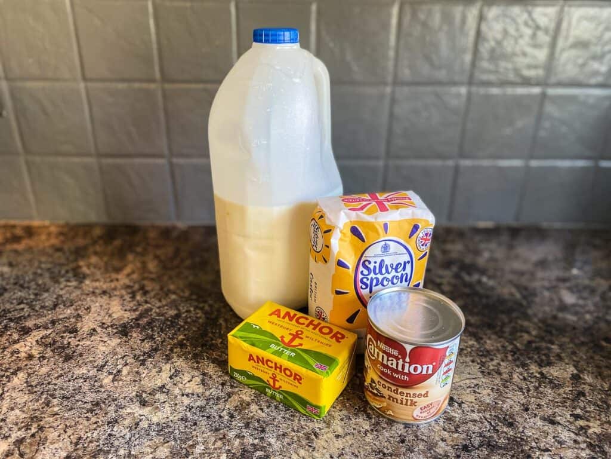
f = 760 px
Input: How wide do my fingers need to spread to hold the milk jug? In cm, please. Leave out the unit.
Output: 10.8
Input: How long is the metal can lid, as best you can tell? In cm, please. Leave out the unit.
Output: 7.7
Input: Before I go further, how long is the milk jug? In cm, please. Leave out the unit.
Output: 23.7
